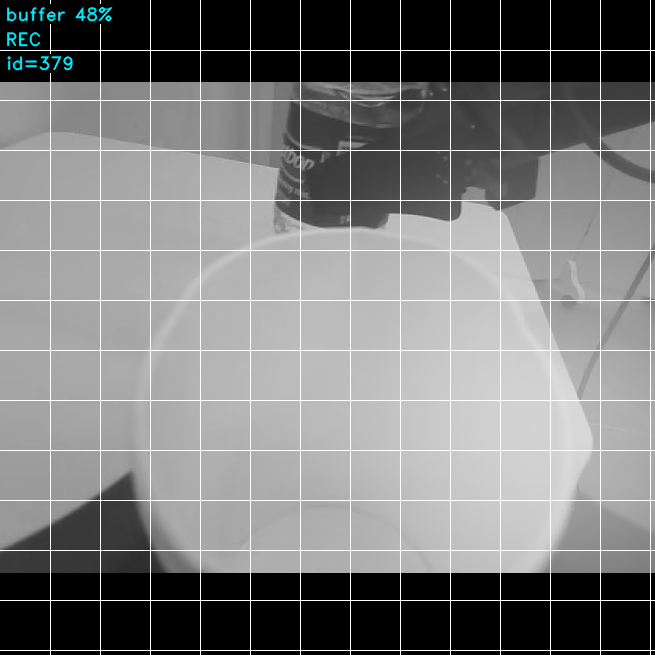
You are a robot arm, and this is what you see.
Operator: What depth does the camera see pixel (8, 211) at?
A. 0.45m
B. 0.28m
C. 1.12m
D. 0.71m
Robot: A. 0.45m
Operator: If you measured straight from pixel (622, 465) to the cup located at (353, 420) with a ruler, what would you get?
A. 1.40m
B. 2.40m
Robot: A. 1.40m
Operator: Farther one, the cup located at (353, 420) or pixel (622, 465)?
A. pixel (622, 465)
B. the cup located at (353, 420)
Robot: A. pixel (622, 465)
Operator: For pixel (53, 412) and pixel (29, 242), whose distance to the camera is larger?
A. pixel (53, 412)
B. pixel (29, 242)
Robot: B. pixel (29, 242)
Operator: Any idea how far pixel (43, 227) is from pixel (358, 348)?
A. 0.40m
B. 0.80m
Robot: A. 0.40m
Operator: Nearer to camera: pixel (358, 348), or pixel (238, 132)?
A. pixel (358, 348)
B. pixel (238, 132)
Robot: A. pixel (358, 348)
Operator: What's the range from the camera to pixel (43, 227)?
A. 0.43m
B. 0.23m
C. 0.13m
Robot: A. 0.43m
